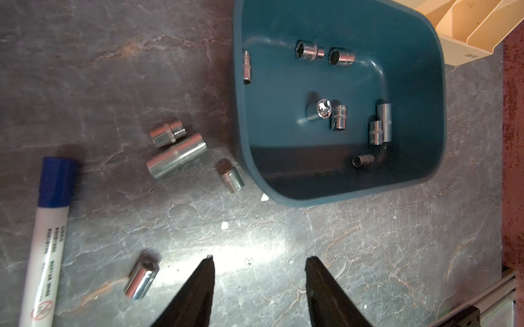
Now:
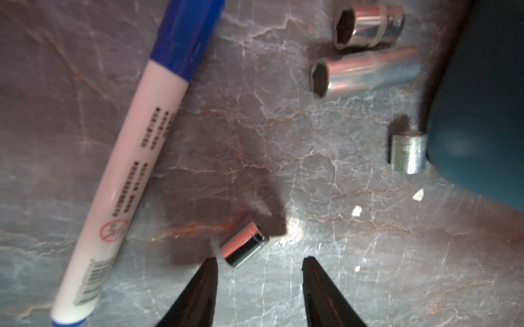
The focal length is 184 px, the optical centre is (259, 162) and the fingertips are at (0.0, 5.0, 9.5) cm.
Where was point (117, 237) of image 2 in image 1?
[46, 314]
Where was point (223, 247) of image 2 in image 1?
[127, 291]
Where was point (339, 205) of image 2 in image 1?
[209, 227]
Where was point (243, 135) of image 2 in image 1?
[120, 215]
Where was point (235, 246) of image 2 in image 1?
[136, 287]
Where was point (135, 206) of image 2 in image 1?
[55, 289]
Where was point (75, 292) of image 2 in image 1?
out of view
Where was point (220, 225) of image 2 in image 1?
[126, 276]
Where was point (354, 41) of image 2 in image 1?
[160, 145]
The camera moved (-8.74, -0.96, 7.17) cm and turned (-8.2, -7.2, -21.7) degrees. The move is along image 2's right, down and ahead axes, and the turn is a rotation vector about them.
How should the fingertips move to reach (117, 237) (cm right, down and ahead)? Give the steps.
Same point in image 1: (46, 314)
Lens distortion: small, but non-square pixels can throw off triangulation
Depth ≈ 7.7 cm
Right of the camera ≈ -5.9 cm
Down from the camera ≈ 2.9 cm
Offset = (right, down, depth) - fingertips = (-5.9, 2.9, 7.7) - (0.0, 5.0, 9.5) = (-5.9, -2.1, -1.8) cm
Between the fingers? no
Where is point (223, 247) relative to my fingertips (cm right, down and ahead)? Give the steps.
Same point in image 1: (127, 291)
Lens distortion: small
With the camera's turn undone = (127, 291) rotated by (8.2, 7.2, 21.7) degrees = (138, 203)
Shift in x = 138 - 223 = -85 px
Pixels from centre = 138 - 259 = -121 px
Depth = (focal length × move right - pixels from centre × move ahead) / shift = (184 × (-8.74) - (-121) × 7.17) / (-85) = (-1608.16 - (-867.57)) / (-85) = -740.59 / (-85) = 8.7 cm
Right of the camera ≈ -1.7 cm
Down from the camera ≈ 3.8 cm
Offset = (right, down, depth) - fingertips = (-1.7, 3.8, 8.7) - (0.0, 5.0, 9.5) = (-1.7, -1.2, -0.8) cm
Between the fingers? maybe
